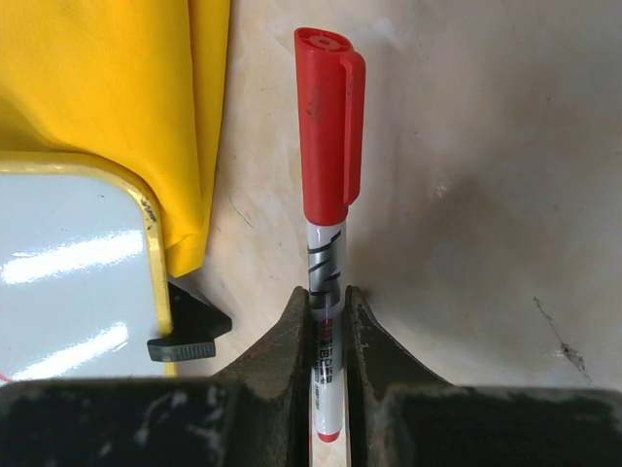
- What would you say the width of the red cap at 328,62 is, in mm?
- approx. 14 mm
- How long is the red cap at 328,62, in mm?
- approx. 43 mm
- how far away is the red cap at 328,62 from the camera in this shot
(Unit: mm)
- approx. 82 mm
